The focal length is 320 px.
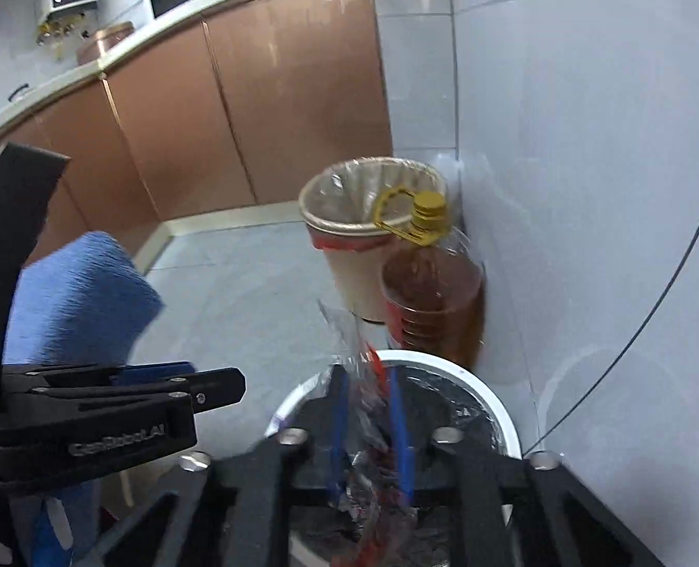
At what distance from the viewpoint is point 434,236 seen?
0.390m

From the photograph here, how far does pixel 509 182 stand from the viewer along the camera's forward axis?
303 mm

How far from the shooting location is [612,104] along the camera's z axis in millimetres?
100

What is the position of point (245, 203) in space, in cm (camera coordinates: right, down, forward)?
(-35.2, -26.9, 102.2)

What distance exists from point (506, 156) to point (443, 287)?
0.212m

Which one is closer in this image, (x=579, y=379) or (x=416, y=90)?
(x=579, y=379)

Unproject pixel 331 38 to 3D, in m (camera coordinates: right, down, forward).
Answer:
(-0.054, -0.607, 0.621)

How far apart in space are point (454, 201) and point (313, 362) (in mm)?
449

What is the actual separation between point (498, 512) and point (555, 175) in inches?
8.82

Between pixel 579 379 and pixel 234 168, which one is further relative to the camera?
pixel 234 168

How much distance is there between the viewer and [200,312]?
828 millimetres

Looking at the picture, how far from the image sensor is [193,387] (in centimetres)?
11.9

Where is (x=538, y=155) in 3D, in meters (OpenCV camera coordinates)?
(0.153, -0.107, 0.213)

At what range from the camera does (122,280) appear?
226mm

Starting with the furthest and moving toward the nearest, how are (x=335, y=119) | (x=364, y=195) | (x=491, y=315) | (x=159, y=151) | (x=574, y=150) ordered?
(x=159, y=151) → (x=335, y=119) → (x=364, y=195) → (x=491, y=315) → (x=574, y=150)

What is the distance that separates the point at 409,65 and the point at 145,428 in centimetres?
66.8

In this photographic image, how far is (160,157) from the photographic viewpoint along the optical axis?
902 mm

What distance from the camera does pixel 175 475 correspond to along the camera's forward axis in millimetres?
59

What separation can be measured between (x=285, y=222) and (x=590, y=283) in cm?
99.9

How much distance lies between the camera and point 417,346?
0.490 metres

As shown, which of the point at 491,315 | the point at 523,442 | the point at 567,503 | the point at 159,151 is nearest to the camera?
the point at 567,503

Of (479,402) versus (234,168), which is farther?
(234,168)

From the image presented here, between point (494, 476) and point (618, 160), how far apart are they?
15.4 cm
